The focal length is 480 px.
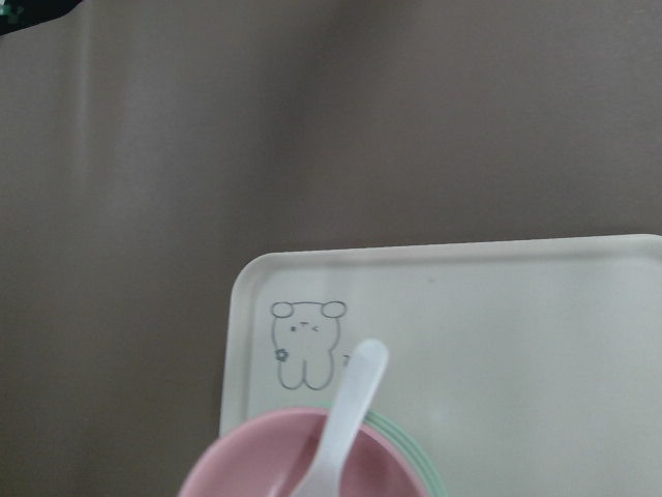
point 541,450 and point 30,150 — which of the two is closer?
point 541,450

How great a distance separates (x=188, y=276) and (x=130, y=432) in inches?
5.22

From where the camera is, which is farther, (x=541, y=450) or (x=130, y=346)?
(x=130, y=346)

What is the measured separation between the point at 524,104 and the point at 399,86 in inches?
3.61

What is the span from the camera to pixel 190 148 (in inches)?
16.87

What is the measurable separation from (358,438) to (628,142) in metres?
0.239

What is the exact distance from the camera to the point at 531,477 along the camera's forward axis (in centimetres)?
27.1

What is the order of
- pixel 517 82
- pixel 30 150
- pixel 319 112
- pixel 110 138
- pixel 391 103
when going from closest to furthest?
1. pixel 517 82
2. pixel 391 103
3. pixel 319 112
4. pixel 110 138
5. pixel 30 150

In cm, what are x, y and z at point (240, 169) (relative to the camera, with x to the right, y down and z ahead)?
(-7.6, -6.5, 40.2)

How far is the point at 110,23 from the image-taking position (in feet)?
1.687

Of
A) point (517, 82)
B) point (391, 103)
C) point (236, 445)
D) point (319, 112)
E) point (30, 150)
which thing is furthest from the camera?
point (30, 150)

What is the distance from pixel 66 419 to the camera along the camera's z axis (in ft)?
1.358

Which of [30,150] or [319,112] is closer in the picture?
[319,112]

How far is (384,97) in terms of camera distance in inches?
14.32

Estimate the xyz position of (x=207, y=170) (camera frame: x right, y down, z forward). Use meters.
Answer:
(-0.108, -0.067, 0.416)

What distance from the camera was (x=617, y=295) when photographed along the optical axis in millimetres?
274

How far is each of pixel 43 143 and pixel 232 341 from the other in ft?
1.091

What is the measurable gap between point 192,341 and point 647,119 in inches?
13.87

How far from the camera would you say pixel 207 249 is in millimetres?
397

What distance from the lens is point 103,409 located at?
401 mm

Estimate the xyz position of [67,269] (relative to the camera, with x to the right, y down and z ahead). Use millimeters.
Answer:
(-252, 22, 455)

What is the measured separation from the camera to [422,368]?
30.7cm
